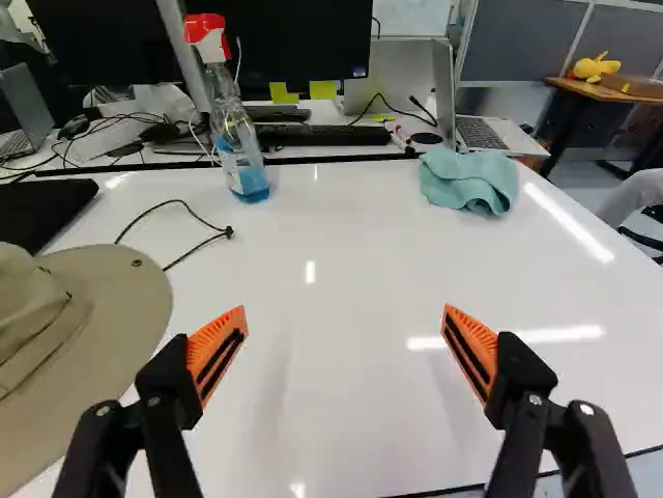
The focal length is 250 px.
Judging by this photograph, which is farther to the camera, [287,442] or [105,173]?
[105,173]

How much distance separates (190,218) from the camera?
431 mm

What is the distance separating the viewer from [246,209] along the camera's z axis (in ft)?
1.50

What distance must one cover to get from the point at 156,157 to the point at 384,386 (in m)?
0.69

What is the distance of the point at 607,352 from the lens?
0.25 meters

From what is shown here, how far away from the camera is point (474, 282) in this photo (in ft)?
1.07

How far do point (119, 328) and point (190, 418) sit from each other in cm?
21.4

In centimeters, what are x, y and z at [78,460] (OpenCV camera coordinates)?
(-9.3, 7.1, 8.2)

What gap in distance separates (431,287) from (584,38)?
108.04 inches

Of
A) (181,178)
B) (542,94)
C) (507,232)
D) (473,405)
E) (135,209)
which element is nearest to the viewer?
(473,405)

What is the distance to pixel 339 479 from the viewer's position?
7.11 inches

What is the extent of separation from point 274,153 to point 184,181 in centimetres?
22.5

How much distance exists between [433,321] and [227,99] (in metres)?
0.42

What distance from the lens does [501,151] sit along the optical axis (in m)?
0.61

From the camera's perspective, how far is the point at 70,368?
0.22 meters

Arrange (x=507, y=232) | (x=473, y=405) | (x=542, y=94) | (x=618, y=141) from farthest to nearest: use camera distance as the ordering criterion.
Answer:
(x=618, y=141) → (x=542, y=94) → (x=507, y=232) → (x=473, y=405)

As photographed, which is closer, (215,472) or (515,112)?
(215,472)

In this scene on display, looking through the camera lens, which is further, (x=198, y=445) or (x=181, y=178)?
(x=181, y=178)

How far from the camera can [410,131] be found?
2.499 ft

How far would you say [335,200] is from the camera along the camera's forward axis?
47.9cm

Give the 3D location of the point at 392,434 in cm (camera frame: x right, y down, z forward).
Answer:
(4.2, 14.3, 20.0)

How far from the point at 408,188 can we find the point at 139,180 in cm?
56.4

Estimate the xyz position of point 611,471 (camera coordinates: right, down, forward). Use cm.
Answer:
(9.1, 7.1, 7.7)
